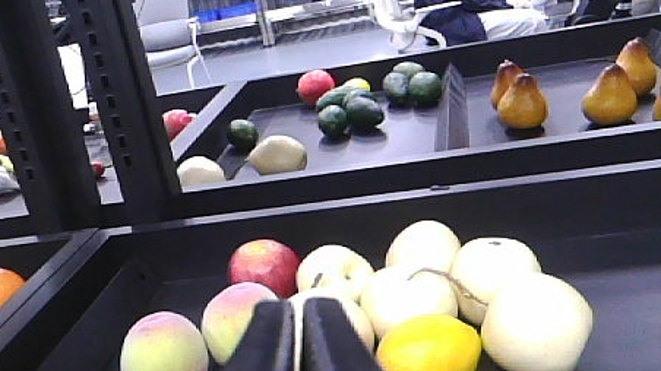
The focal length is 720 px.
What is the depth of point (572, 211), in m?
0.778
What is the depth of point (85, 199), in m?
0.954
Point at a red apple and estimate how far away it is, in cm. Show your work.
Position in the image: (316, 83)
Endpoints: (300, 98), (326, 73)
Span in pixels = √((326 - 300)² + (98 - 73)²) = 36 px
Actual span ≈ 7.8 cm
Depth = focal length · actual span / span in pixels = 720 · 7.8 / 36 = 156.0 cm
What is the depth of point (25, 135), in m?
0.884
